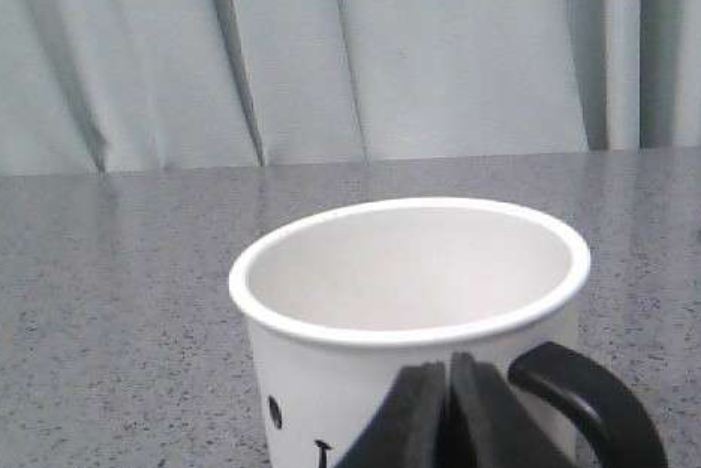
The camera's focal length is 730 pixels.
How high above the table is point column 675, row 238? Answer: Its height is 0.0 centimetres.
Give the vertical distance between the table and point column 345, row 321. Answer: Its height is 5.3 centimetres.
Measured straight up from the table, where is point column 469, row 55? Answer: It's 8.2 centimetres up.
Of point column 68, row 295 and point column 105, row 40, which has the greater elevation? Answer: Point column 105, row 40 is higher.
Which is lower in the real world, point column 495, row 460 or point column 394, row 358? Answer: It's point column 394, row 358.
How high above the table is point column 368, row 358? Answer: Its height is 8.2 centimetres.
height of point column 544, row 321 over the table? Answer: Its height is 8.1 centimetres.
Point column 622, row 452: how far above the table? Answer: It's 6.6 centimetres up.
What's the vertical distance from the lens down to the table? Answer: The camera is at 16.2 centimetres.
